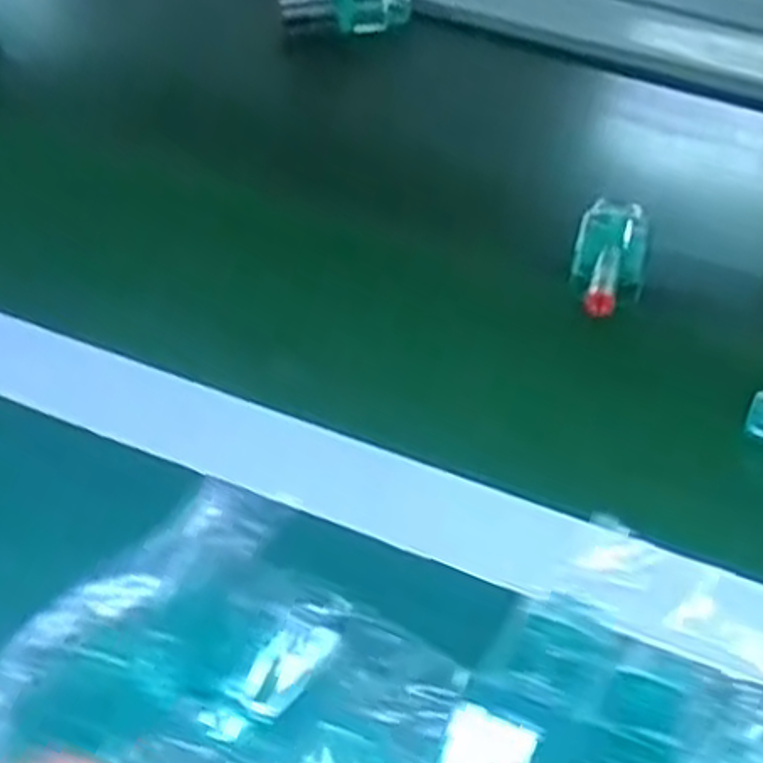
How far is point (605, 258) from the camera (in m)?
0.53
